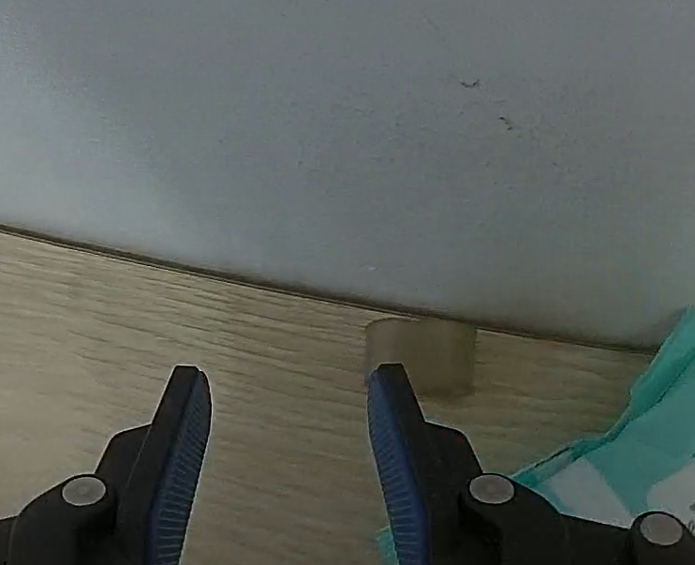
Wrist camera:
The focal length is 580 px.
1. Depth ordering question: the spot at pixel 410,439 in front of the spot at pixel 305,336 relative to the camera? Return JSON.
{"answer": true}
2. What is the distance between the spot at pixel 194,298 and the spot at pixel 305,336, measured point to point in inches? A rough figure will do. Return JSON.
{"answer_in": 3}
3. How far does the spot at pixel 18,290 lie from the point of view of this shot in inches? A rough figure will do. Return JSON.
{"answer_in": 13}
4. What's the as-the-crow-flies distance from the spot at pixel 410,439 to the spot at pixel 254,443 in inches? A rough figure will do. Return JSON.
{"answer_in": 9}
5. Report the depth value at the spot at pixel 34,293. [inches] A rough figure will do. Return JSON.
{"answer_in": 13}
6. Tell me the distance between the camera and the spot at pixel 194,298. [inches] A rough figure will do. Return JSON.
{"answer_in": 13}
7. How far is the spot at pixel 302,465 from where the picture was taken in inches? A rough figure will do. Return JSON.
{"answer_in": 12}
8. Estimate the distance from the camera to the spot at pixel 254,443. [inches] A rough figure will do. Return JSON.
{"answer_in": 12}
